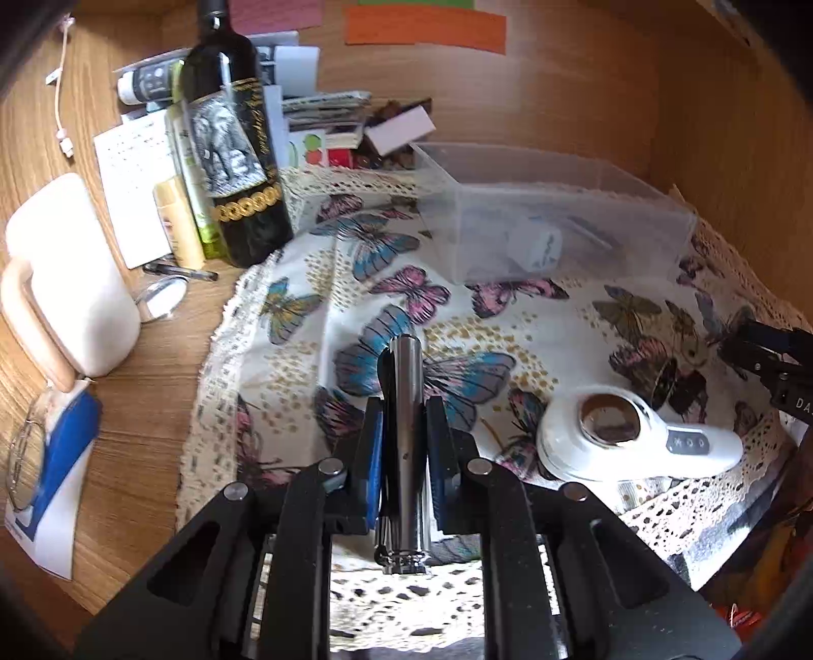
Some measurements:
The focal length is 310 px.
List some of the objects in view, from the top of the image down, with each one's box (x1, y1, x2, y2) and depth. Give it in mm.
1. dark wine bottle: [181, 0, 292, 268], 171 mm
2. clear plastic box: [412, 143, 696, 283], 178 mm
3. butterfly print cloth: [178, 175, 806, 587], 151 mm
4. beige tube: [154, 176, 205, 270], 217 mm
5. black pen: [142, 262, 219, 282], 263 mm
6. white handheld device: [537, 385, 743, 481], 96 mm

